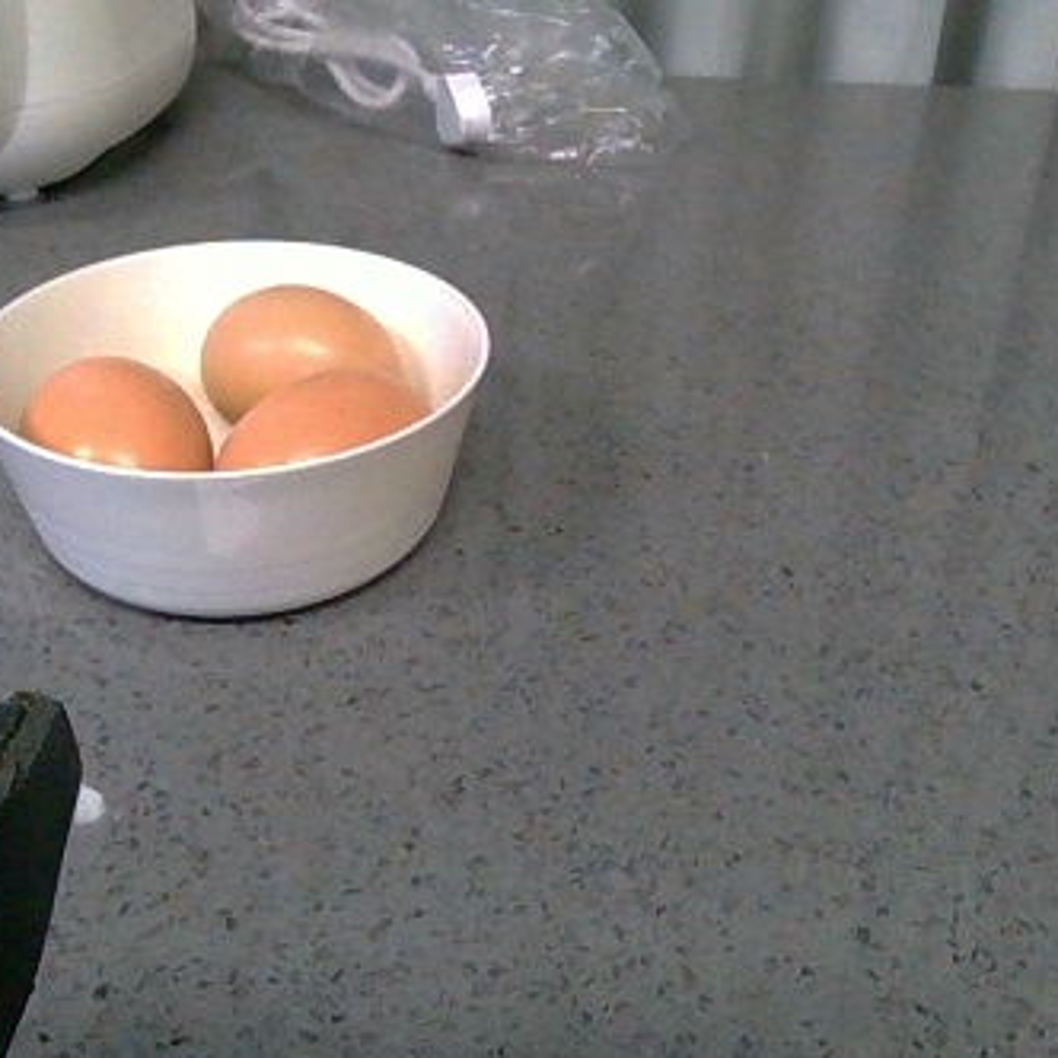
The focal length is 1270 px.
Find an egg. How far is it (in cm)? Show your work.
Pixel: (103, 409)
Edge pixels: (32, 394), (204, 428)
Span in the image = sqrt((204 - 32)^2 + (428 - 394)^2) = 175 px
Real span: about 4.0 cm
Distance from the camera = focal length * real span / span in the image = 1270 * 4.0 / 175 = 29.0 cm
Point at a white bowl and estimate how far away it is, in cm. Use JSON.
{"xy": [218, 543], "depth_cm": 25.7}
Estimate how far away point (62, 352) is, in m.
0.32
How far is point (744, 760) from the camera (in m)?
0.25
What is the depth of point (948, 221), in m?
0.51
